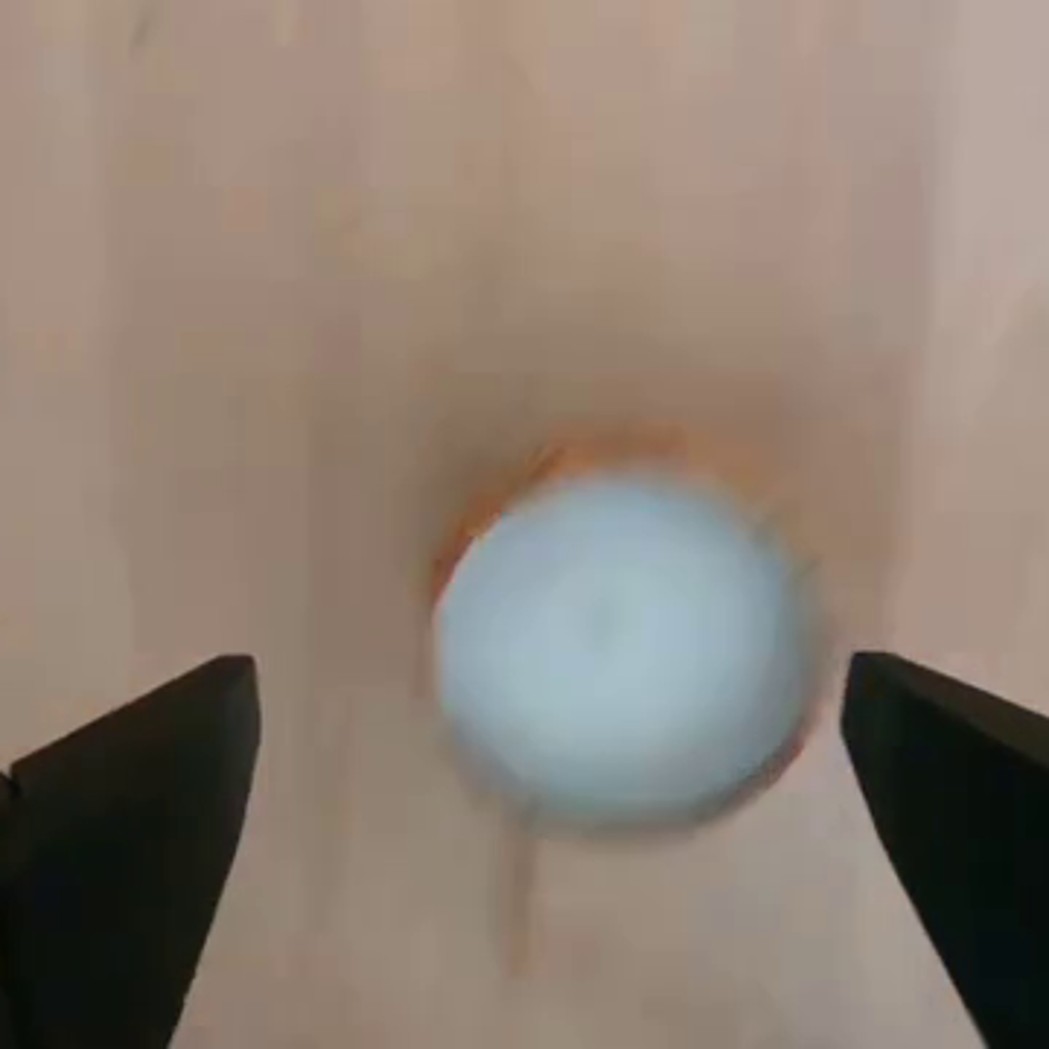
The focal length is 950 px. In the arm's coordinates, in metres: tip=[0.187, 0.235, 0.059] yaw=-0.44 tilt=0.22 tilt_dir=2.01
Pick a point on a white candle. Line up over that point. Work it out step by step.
White candle: pixel (625, 648)
Going straight down, the gripper lands at: (568, 605)
Error right in the image ≈ 0.010 m
Error up in the image ≈ -0.006 m
Image right, in the arm's axes = (cos(yaw), sin(yaw)) = (cos(-0.44), sin(-0.44)) = (0.905, -0.426)
Image up, in the arm's axes = (-sin(yaw), cos(yaw)) = (0.426, 0.905)
Move = error right × image right + error up × image up = 0.010 × (0.905, -0.426) + (-0.006) × (0.426, 0.905) = (0.006, -0.010) m
New position = tip + move = (0.187, 0.235) + (0.006, -0.010) = (0.193, 0.225) m
Length of the move = √(0.006² + (-0.010)²) = 0.012 m
Lined up before the move (within 0.02 m)? 0.012 < 0.02, so yes
